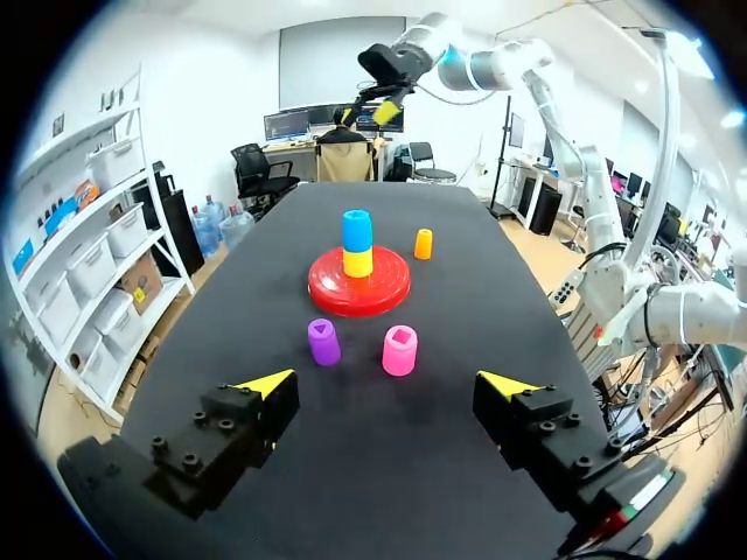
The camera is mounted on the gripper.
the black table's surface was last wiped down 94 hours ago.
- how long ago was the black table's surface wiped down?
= it was last wiped down 94 hours ago.
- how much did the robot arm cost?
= i can't tell what it cost just from the photo.
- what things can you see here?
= there's a dark table with some colourful cylinders and a red disc, plus a robot arm, white shelves, chairs, monitors and water bottles.
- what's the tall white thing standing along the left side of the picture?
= a shelving unit
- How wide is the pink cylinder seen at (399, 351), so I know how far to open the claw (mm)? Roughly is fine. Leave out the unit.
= 38
